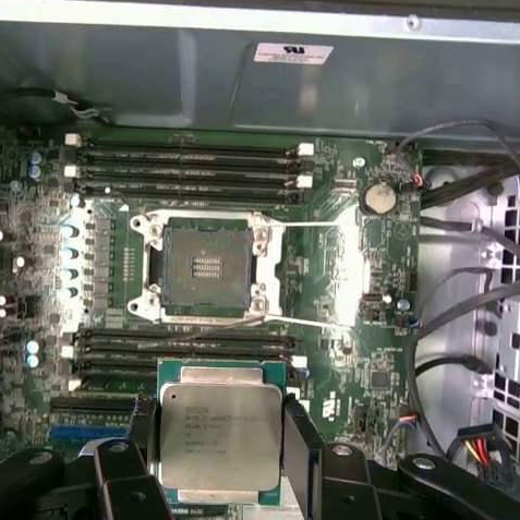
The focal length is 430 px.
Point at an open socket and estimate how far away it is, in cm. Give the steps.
Pixel: (202, 266)
Opposite edges: (143, 265), (273, 269)
Size in pixels = √((273 - 143)² + (269 - 265)²) = 130 px
True size ≈ 8.6 cm
Distance = focal length × true size / size in pixels = 430 × 8.6 / 130 = 28.4 cm
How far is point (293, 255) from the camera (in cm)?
29.1
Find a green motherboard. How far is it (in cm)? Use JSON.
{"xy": [341, 280], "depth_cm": 29.1}
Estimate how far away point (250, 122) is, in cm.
27.1
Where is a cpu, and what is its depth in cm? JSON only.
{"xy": [216, 438], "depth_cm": 15.0}
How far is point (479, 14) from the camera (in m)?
0.139
